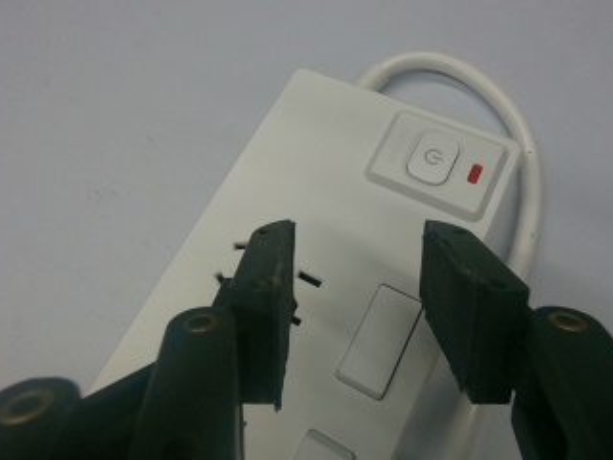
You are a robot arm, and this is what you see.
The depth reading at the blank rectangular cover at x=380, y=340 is 5 in.
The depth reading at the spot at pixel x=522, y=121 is 6 in.
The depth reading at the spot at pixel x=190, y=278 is 5 in.
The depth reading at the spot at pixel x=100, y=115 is 8 in.
